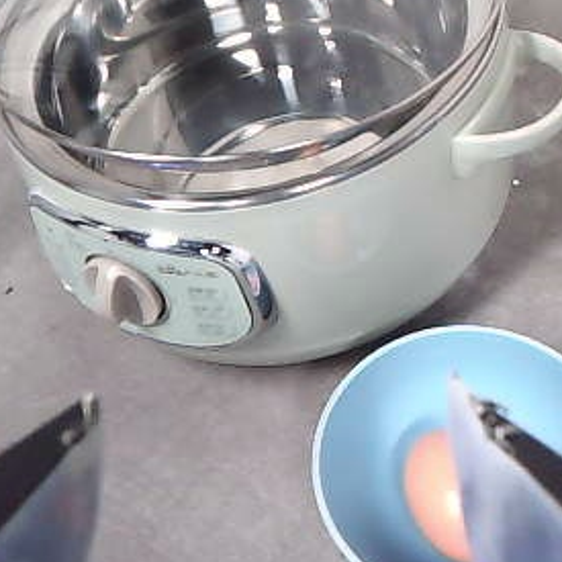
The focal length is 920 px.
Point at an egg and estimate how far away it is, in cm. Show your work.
Location: (436, 497)
Edge pixels: (422, 436), (443, 555)
Size in pixels = √((443 - 422)² + (555 - 436)²) = 121 px
True size ≈ 4.8 cm
Depth = focal length × true size / size in pixels = 920 × 4.8 / 121 = 36.5 cm
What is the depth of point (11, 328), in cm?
50.3
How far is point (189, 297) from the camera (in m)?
0.383
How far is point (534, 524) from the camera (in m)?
0.102
